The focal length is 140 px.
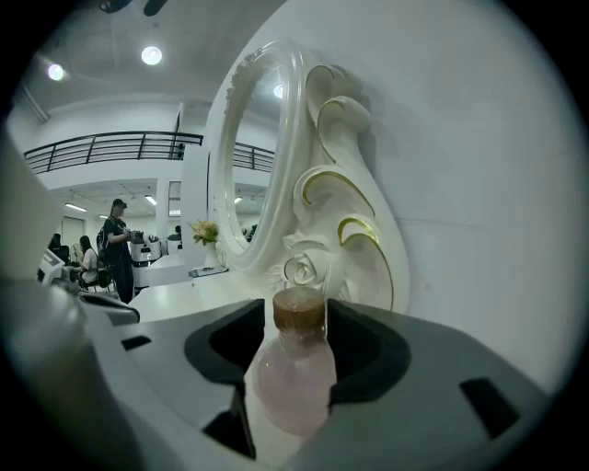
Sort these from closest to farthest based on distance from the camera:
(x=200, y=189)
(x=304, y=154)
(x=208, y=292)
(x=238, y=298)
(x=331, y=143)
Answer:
(x=331, y=143), (x=304, y=154), (x=238, y=298), (x=208, y=292), (x=200, y=189)

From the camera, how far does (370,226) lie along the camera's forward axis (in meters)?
0.09

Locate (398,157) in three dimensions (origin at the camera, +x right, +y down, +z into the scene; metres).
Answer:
(0.098, -0.073, 0.102)

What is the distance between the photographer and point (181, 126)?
243.2cm

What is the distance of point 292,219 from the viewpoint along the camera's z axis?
16.9cm

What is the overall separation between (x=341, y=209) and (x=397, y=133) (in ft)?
0.32

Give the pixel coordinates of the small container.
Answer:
[293,373]

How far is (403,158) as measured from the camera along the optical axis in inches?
3.92

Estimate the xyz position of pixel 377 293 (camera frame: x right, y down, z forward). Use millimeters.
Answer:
(65, 46, 94)

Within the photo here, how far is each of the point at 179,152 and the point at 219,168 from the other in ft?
12.03

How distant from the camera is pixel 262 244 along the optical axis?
0.685ft

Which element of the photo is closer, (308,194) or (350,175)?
(350,175)

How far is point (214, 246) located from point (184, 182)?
92.4cm

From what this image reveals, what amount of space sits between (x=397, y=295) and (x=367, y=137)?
0.15 meters

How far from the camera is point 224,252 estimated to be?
0.48 m

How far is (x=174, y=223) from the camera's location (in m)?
2.12

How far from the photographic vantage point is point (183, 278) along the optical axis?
1.01 metres

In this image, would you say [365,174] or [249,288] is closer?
[365,174]
